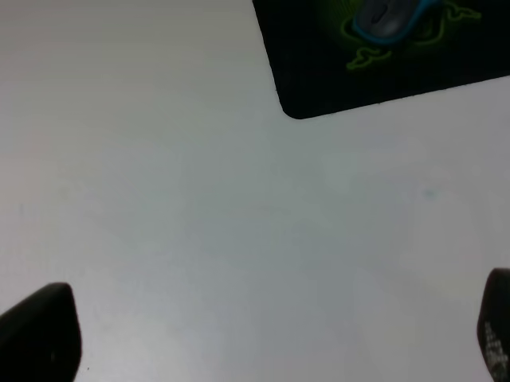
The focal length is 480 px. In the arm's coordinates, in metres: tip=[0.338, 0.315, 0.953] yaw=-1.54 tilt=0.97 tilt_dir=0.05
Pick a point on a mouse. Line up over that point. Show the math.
Mouse: pixel (383, 21)
Where the gripper would land: below the image
Error right in the image ≈ 0.115 m
Error up in the image ≈ 0.355 m
Image right, in the arm's axes = (cos(yaw), sin(yaw)) = (cos(-1.54), sin(-1.54)) = (0.031, -1.000)
Image up, in the arm's axes = (-sin(yaw), cos(yaw)) = (1.000, 0.031)
Move = error right · image right + error up · image up = 0.115 · (0.031, -1.000) + 0.355 · (1.000, 0.031) = (0.359, -0.104) m
Goal = tip + move = (0.338, 0.315) + (0.359, -0.104) = (0.697, 0.211) m
Distance to move = √(0.359² + (-0.104)²) = 0.374 m
Already lined up (within 0.02 m)? 0.374 ≥ 0.02, so no
